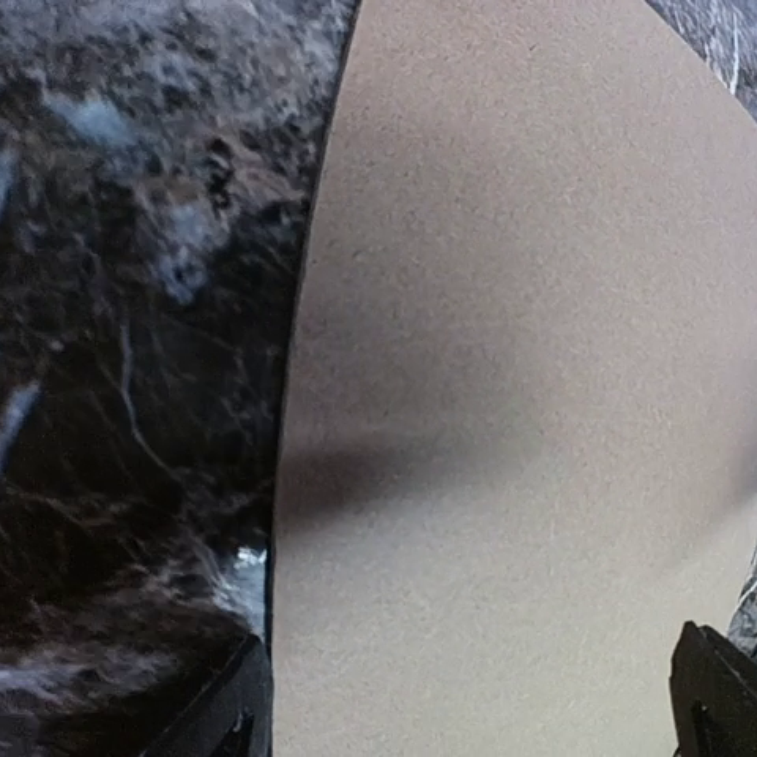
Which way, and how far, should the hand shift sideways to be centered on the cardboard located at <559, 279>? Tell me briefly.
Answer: 0.021 m right, roughly.
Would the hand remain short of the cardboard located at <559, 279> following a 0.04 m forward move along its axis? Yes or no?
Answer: yes
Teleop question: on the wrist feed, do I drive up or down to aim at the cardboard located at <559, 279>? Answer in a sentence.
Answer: Move up in the image.
